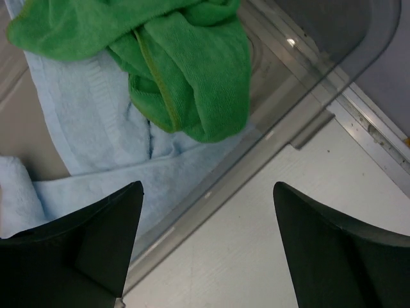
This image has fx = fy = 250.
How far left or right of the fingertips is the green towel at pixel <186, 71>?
left by 1.7 centimeters
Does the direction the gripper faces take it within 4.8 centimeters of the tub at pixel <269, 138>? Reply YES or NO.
NO
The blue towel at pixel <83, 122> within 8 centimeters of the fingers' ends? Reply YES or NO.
NO
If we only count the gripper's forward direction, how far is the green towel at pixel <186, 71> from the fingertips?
8.7 centimeters
